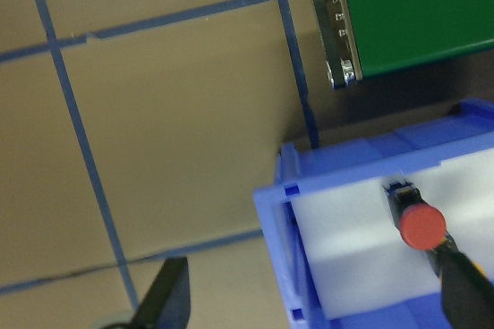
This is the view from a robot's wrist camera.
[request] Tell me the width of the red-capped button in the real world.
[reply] Maybe 3.8cm.
